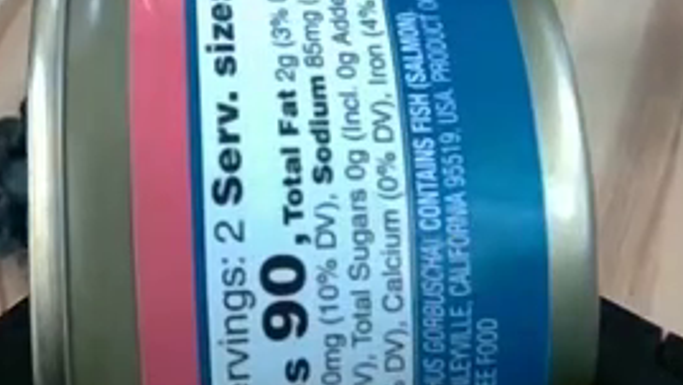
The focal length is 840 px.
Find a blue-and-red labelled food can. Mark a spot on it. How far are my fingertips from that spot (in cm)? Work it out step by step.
Where the fingertips would meet: at (308, 277), depth ≈ 10.9 cm
Blue-and-red labelled food can: at (314, 217), depth ≈ 6.1 cm
Ahead = object depth - fingertip depth = 6.1 - 10.9 = -4.8 cm
Right of the fingertips ≈ -0.4 cm
Down from the fingertips ≈ -1.2 cm
Straight-line distance = √(ahead² + right² + down²) = √((-4.8)² + (-0.4)² + (-1.2)²) = 5.0 cm
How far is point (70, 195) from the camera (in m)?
0.061
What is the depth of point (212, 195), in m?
0.061
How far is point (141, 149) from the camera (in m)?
0.061
